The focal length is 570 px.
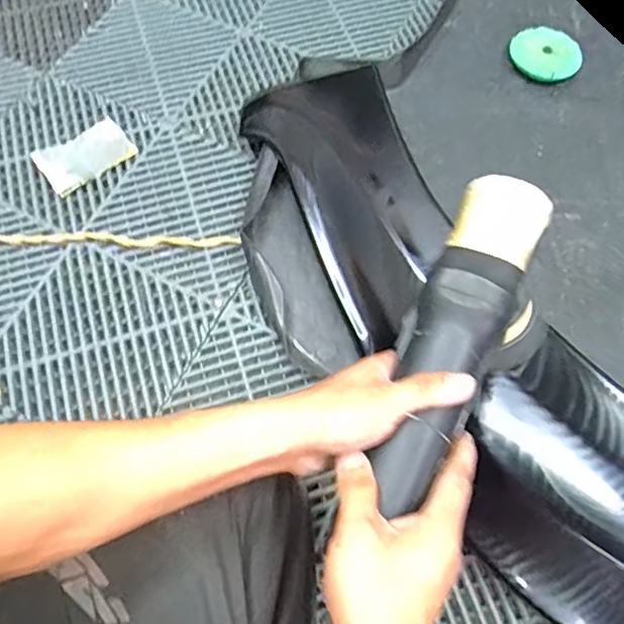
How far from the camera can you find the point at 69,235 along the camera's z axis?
669mm

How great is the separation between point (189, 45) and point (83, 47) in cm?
15.2

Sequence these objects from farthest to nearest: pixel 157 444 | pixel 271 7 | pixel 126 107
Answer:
1. pixel 271 7
2. pixel 126 107
3. pixel 157 444

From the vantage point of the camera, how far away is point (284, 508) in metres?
0.44

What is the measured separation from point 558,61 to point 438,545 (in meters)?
0.70

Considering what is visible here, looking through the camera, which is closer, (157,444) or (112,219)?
(157,444)

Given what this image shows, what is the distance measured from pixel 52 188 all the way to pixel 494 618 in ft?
2.19

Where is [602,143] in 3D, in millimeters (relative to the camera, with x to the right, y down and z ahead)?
(375, -217, 737)

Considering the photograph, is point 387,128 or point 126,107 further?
point 126,107

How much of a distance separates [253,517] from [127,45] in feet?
2.25

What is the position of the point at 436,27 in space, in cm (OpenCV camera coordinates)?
(17.6, -40.2, 80.7)

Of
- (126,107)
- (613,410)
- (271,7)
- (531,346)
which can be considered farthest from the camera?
(271,7)

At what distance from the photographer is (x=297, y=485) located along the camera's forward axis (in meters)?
0.45

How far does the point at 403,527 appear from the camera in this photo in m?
0.34

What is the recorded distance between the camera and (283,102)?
26.73 inches

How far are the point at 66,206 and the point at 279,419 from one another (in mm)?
469

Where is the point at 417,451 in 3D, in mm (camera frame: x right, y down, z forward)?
(71, 93, 382)

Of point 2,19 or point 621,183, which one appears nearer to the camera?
point 621,183

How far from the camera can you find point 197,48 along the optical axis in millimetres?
805

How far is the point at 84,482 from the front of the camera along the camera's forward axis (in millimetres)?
312

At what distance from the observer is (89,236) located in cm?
67.0

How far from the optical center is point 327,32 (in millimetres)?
828

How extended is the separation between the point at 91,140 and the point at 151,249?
18.3 centimetres
